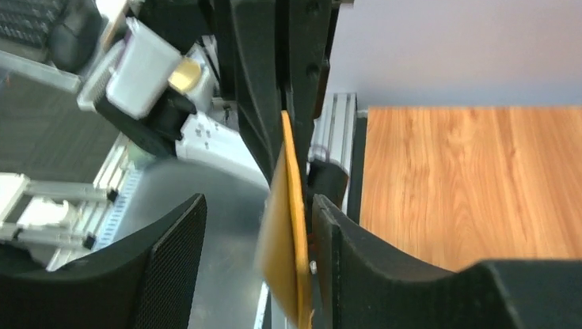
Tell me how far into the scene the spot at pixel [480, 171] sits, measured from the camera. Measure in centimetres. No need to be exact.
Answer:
Maybe 62 centimetres.
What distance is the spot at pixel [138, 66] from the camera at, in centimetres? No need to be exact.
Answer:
The depth is 36 centimetres.
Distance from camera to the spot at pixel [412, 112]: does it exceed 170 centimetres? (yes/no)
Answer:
No.
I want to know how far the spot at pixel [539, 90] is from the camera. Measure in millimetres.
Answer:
Its depth is about 674 millimetres.
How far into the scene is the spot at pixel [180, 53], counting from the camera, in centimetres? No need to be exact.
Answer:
Around 32 centimetres.
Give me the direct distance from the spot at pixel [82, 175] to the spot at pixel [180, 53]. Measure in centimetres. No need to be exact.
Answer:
I get 203 centimetres.
